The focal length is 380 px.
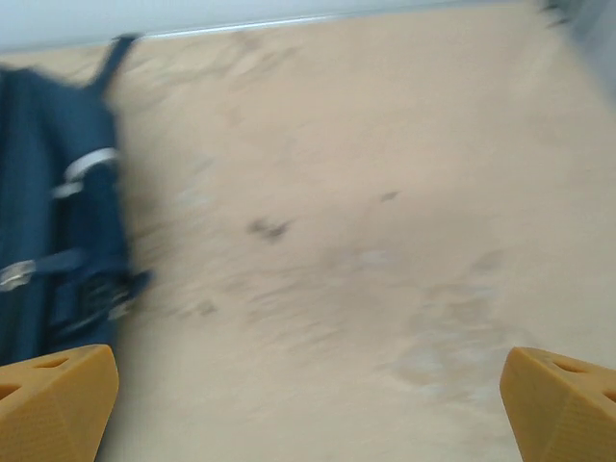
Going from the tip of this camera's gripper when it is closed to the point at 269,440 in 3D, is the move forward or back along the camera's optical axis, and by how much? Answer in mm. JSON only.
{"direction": "forward", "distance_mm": 129}

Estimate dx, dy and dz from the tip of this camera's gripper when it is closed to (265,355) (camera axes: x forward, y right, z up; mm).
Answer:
(154, -27, -49)

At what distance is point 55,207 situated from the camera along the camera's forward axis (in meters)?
0.25

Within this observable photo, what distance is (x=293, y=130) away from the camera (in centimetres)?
34.9

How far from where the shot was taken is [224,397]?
23.6 cm

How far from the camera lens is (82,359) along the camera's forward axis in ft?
0.27

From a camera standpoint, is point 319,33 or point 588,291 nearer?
point 588,291

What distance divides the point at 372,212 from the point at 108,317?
0.20m

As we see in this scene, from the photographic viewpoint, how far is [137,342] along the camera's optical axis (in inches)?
10.07

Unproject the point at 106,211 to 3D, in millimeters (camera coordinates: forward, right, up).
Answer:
(247, -131, 11)

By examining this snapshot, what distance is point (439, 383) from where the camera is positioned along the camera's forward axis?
0.23 metres

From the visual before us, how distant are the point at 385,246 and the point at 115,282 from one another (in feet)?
0.61

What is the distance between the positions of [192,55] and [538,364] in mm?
434

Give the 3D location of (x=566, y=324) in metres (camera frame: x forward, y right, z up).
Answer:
(0.248, 0.172, -0.063)

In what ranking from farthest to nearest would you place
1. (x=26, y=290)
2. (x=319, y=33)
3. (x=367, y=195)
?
1. (x=319, y=33)
2. (x=367, y=195)
3. (x=26, y=290)

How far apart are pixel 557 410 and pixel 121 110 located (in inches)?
16.07

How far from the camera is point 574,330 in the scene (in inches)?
9.67

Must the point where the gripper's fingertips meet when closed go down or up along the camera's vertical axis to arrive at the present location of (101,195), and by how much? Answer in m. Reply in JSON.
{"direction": "up", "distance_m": 0.056}

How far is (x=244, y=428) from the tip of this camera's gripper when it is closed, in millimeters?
163

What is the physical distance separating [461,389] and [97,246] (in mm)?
243

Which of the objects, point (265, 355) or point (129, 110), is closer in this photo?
point (265, 355)

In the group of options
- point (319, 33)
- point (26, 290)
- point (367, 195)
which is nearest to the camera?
point (26, 290)

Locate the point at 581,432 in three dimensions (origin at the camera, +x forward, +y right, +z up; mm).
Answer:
(68, 50, -37)

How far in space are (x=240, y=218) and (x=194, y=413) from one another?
0.463ft

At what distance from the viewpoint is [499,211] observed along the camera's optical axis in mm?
294

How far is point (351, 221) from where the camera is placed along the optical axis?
29.6 cm
